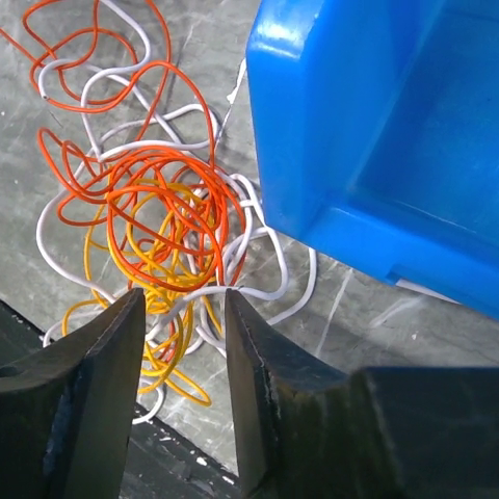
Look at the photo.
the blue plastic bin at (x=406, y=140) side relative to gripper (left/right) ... Right.
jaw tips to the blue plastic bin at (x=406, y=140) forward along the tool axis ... 4.9 centimetres.
